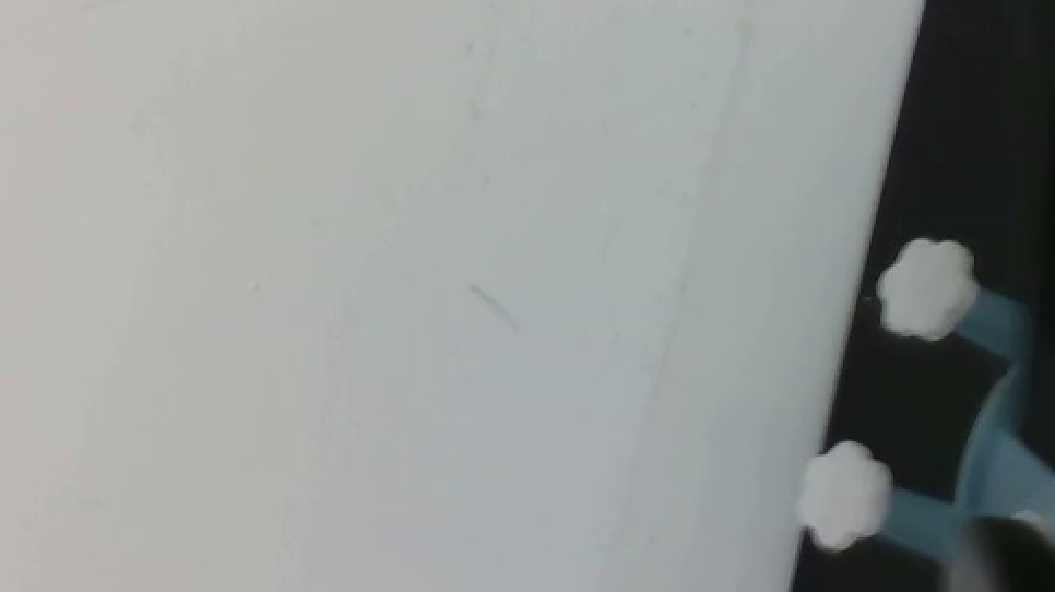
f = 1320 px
Query: Let's figure out how wide the white flower cap @ (931, 289) is. Reply in plain English.
Result: Probably around 3 cm.
